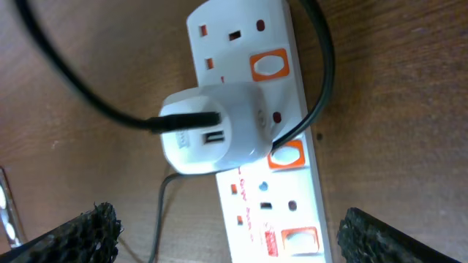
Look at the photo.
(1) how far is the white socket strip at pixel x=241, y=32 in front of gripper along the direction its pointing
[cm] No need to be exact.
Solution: 9 cm from the fingertips.
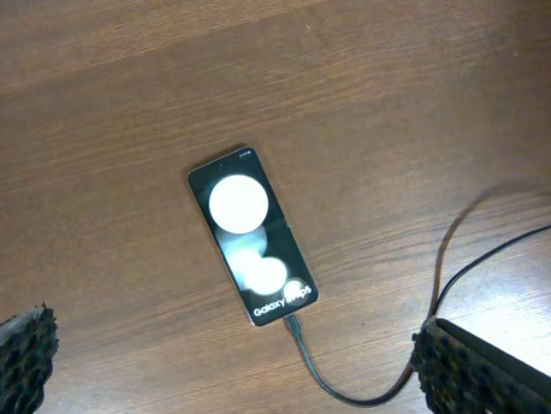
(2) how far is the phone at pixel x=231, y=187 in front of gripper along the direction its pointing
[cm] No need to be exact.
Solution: 27 cm from the fingertips.
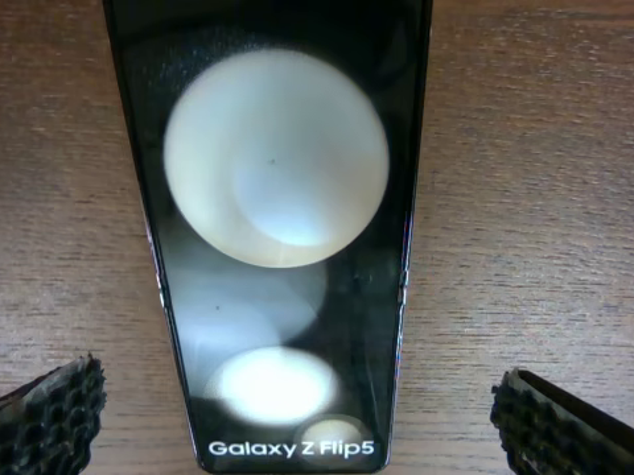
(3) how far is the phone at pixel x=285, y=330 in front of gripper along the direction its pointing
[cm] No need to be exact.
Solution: 3 cm from the fingertips.
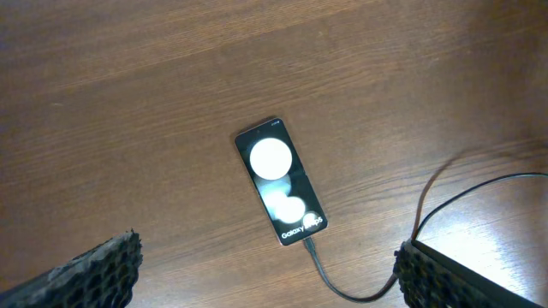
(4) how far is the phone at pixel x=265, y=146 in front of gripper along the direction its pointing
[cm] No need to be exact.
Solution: 27 cm from the fingertips.
